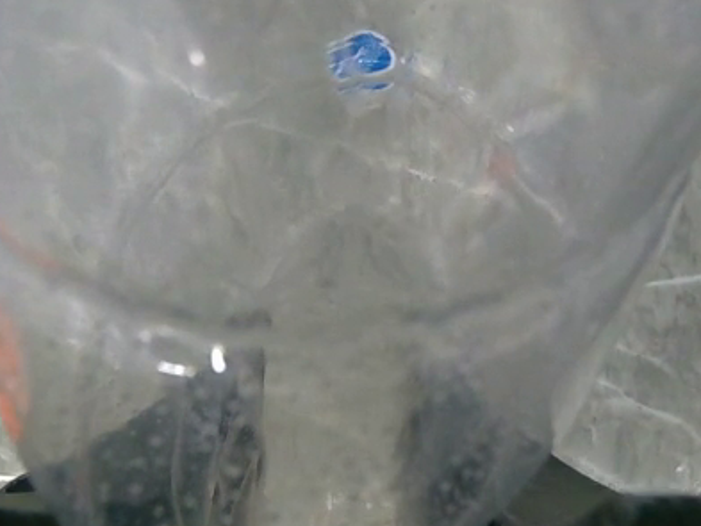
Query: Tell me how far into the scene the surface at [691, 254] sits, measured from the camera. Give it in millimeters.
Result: The camera is 251 millimeters from the surface at [691, 254].
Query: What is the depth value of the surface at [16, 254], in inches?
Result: The depth is 12.5 inches.
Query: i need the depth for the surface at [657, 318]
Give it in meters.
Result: The depth is 0.250 meters.
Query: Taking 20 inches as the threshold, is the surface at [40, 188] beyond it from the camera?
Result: no
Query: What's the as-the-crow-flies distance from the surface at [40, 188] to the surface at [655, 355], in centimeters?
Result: approx 27.4 centimeters
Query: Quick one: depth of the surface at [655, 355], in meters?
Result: Its depth is about 0.247 meters.
